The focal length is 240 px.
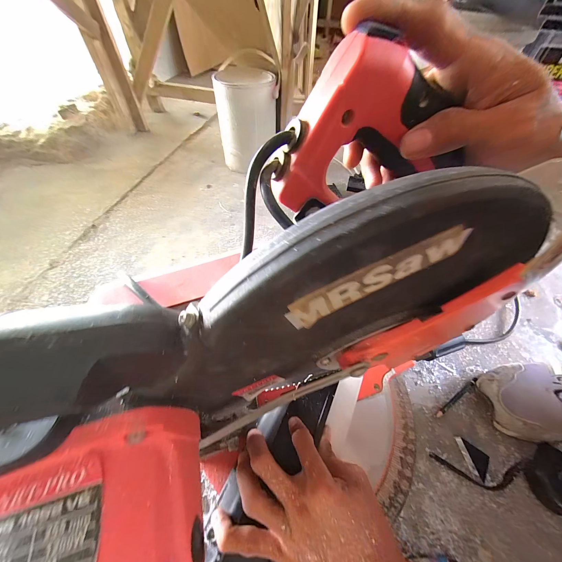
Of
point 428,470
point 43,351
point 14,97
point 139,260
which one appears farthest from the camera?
point 14,97

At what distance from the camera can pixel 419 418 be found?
1.240 ft

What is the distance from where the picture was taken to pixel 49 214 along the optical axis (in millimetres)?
617

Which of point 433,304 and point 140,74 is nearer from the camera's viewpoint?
point 433,304

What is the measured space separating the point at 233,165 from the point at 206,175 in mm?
94

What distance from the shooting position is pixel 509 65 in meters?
0.137

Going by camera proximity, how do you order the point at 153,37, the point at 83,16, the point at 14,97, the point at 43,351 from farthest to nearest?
the point at 14,97, the point at 153,37, the point at 83,16, the point at 43,351

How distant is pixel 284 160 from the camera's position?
0.510 feet

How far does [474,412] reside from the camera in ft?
1.242

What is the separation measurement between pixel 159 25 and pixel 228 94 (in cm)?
48.9

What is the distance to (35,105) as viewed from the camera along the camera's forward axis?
39.82 inches

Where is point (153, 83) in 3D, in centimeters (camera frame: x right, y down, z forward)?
(-50.5, -78.3, 93.5)

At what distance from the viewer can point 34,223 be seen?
597 millimetres

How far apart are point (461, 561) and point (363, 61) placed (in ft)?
1.675

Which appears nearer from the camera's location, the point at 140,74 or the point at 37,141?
the point at 37,141

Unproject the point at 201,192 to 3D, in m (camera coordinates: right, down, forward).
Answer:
(-0.238, -0.265, 0.710)

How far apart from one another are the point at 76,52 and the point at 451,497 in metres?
1.602

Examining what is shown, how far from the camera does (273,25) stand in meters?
0.522

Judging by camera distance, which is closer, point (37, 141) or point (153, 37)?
point (37, 141)

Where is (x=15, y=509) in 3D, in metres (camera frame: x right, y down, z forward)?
(-0.117, 0.101, 0.104)

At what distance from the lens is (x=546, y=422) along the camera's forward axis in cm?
33.1

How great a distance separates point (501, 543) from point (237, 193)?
0.838 metres

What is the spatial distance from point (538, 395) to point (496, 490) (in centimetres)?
14.8
